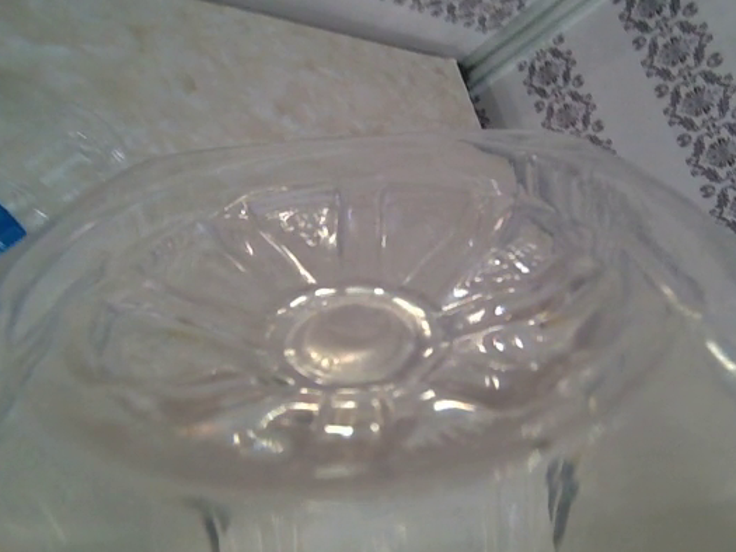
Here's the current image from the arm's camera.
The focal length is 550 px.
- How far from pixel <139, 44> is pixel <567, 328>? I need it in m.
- About 0.35 meters.
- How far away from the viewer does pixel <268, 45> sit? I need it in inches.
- About 19 inches.
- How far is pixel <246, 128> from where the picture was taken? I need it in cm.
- About 43 centimeters.
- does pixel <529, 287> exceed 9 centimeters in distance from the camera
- Yes.
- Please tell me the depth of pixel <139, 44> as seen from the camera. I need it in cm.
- About 39 centimeters.
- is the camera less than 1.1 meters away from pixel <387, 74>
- Yes.
